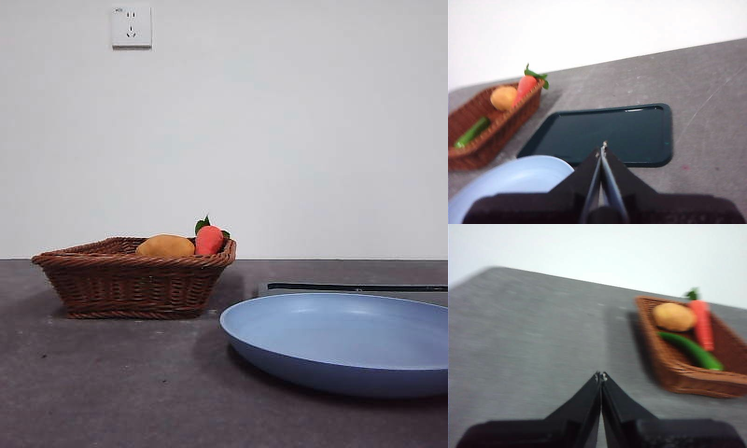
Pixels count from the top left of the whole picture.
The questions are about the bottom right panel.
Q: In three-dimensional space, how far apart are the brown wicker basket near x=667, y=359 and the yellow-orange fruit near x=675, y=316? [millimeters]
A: 200
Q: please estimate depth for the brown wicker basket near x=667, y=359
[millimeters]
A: 289
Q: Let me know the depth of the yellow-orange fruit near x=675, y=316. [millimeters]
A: 461
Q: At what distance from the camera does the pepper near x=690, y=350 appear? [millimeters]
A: 386
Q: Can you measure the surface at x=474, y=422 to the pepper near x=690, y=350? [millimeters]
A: 343
